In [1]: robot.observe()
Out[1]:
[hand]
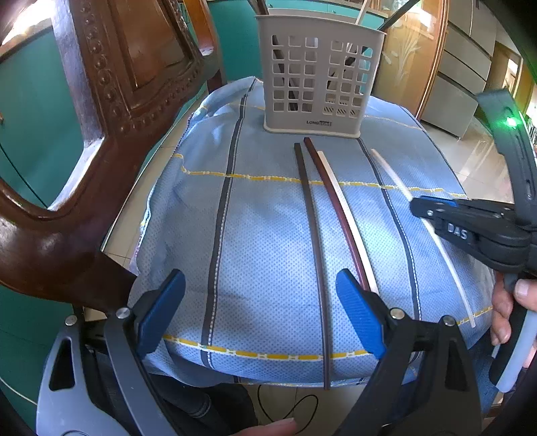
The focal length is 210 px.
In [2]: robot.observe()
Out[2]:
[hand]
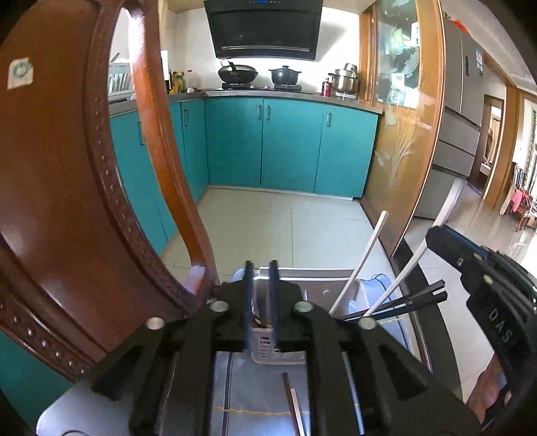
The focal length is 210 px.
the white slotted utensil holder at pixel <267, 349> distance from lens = 23.7 centimetres
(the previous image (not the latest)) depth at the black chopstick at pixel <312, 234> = 17.0 centimetres
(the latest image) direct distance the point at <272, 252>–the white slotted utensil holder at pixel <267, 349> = 89.5 centimetres
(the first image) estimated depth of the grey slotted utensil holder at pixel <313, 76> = 19.1 centimetres
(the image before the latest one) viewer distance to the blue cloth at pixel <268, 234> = 17.0 centimetres
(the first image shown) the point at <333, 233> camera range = 17.1 centimetres
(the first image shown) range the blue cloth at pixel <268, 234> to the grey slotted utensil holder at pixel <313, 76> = 18.5 centimetres
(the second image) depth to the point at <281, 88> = 141.4 centimetres
